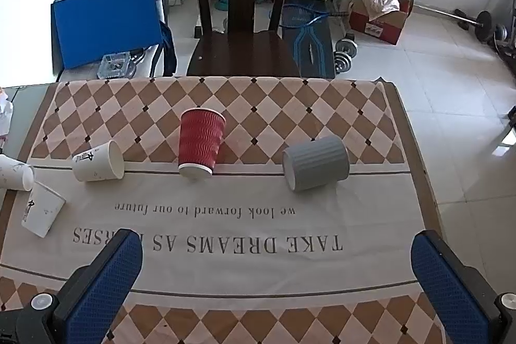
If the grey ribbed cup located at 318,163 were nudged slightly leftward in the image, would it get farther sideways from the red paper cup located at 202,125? No.
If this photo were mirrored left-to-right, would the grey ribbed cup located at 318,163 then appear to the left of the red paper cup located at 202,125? Yes.
